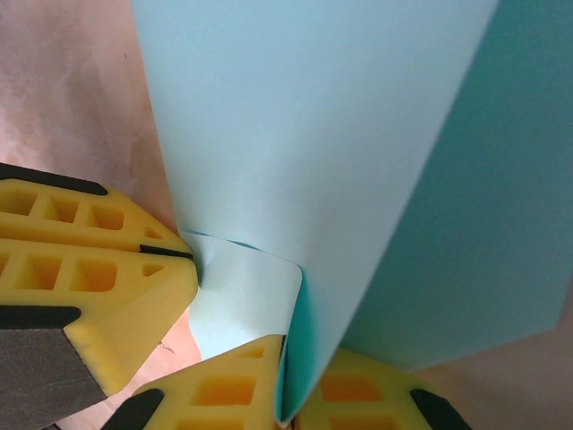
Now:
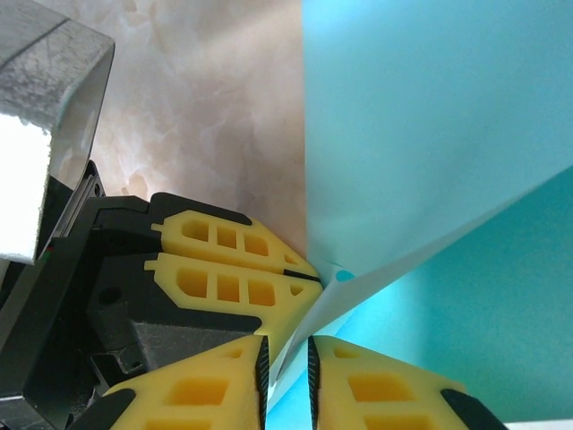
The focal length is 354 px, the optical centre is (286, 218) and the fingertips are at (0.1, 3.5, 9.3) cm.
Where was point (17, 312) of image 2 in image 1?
out of view
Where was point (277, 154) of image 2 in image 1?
[128, 103]
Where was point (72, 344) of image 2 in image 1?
out of view
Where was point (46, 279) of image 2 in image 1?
out of view
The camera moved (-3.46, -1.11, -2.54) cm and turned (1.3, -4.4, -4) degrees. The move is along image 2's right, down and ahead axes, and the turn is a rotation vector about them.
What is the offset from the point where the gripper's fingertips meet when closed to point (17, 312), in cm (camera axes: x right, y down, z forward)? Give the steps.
Same point in image 1: out of view, so can't triangulate
Depth ≈ 8.8 cm
Right of the camera = (x - centre x) × depth / focal length = (17 - 286) × 8.8 / 354 = -6.7 cm
Down from the camera = (y - centre y) × depth / focal length = (312 - 218) × 8.8 / 354 = 2.3 cm
Offset = (right, down, depth) - fingertips = (-6.7, 2.3, 8.8) - (0.1, 3.5, 9.3) = (-6.8, -1.2, -0.5) cm
Between the fingers? no
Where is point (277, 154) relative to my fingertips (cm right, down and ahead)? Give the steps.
Same point in image 1: (128, 103)
Lens distortion: small
Without the rotation = (128, 103) rotated by (-1.3, 4.4, 4) degrees = (168, 106)
Disparity in x = 168 - 277 = -109 px
Pixels from centre = 168 - 286 = -118 px
Depth = (focal length × move right - pixels from centre × move ahead) / disparity = (354 × (-3.46) - (-118) × (-2.54)) / (-109) = (-1224.84 - 299.72) / (-109) = -1524.56 / (-109) = 14.0 cm
Right of the camera = (x - centre x) × depth / focal length = (277 - 286) × 14.0 / 354 = -0.4 cm
Down from the camera = (y - centre y) × depth / focal length = (154 - 218) × 14.0 / 354 = -2.5 cm
Offset = (right, down, depth) - fingertips = (-0.4, -2.5, 14.0) - (0.1, 3.5, 9.3) = (-0.5, -6.0, 4.7) cm
Between the fingers? no
